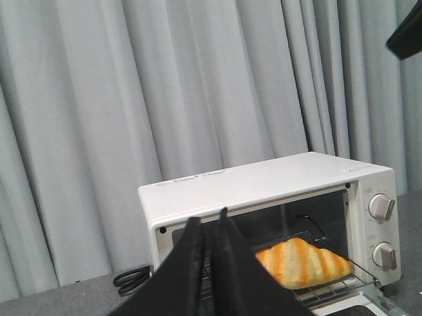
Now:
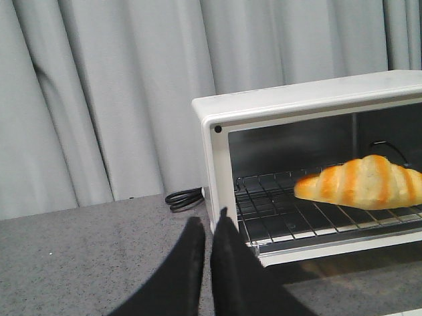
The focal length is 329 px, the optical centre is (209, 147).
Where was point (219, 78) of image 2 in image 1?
[162, 157]
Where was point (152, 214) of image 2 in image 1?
[100, 300]
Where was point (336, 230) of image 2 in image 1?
hidden
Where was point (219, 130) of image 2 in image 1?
[164, 231]
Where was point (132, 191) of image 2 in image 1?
[78, 274]
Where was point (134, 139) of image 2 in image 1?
[81, 222]
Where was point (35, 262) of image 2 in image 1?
out of view
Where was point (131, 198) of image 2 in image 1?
[77, 281]
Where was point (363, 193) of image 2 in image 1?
[288, 275]
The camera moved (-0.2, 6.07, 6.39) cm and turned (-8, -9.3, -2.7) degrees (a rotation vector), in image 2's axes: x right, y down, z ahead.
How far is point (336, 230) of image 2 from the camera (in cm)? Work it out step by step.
In image 1: hidden, so can't triangulate
Depth ≈ 38.4 cm
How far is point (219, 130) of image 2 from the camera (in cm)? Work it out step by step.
In image 1: (164, 231)
Lens distortion: small
With the camera's turn undone = (164, 231) rotated by (8, 9.3, 2.7) degrees = (215, 182)
Shift in y = 182 − 130 = 52 px
Pixels from centre = 182 − 147 = 35 px
Depth = (focal length × move down − pixels from centre × move ahead) / shift = (329 × 6.07 − 35 × 6.39) / 52 = (1997.03 − 223.65) / 52 = 1773.38 / 52 = 34.1 cm
